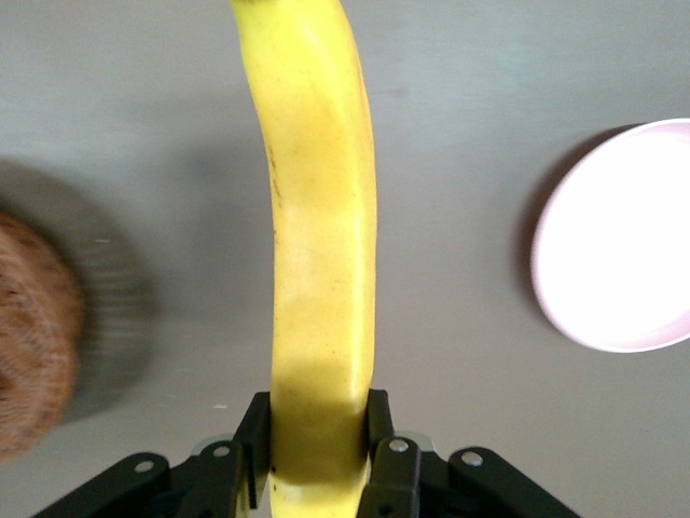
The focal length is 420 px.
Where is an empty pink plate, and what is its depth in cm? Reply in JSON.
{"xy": [625, 239], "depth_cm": 34.8}
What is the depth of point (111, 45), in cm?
30.1
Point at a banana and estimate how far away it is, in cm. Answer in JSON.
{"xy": [319, 216], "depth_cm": 12.9}
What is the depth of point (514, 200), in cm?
34.5
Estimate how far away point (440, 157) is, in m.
0.333
